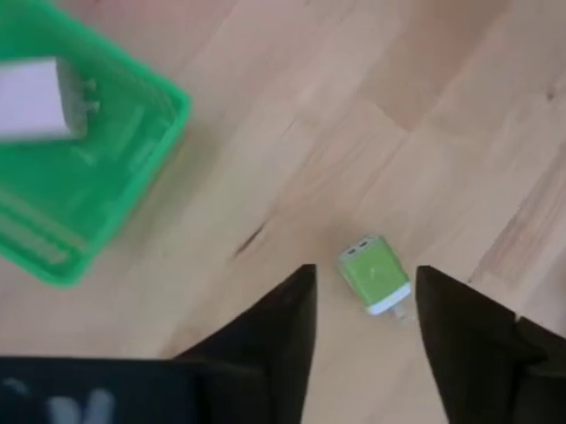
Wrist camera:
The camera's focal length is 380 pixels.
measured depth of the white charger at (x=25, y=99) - 21.6 centimetres
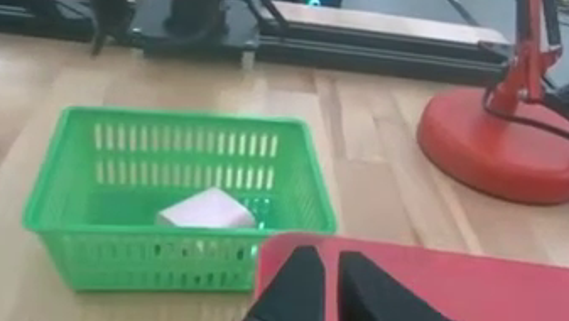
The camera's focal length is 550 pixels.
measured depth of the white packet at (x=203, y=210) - 31.8 centimetres
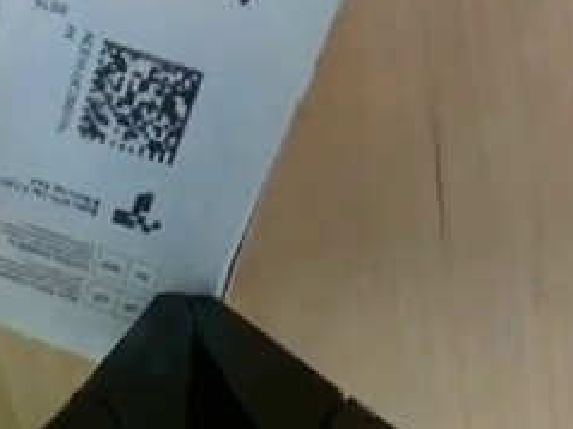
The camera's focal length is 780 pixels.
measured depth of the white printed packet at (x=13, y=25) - 9.0 centimetres
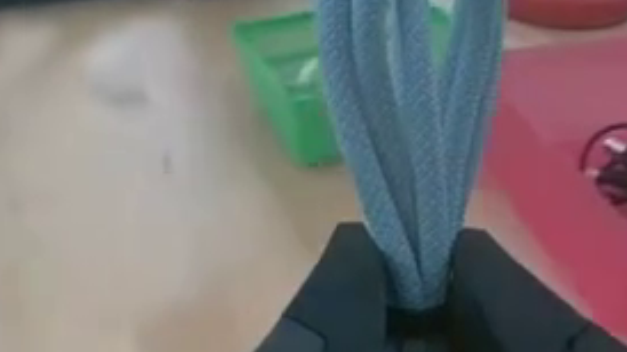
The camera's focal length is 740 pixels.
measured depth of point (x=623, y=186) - 40.6 centimetres
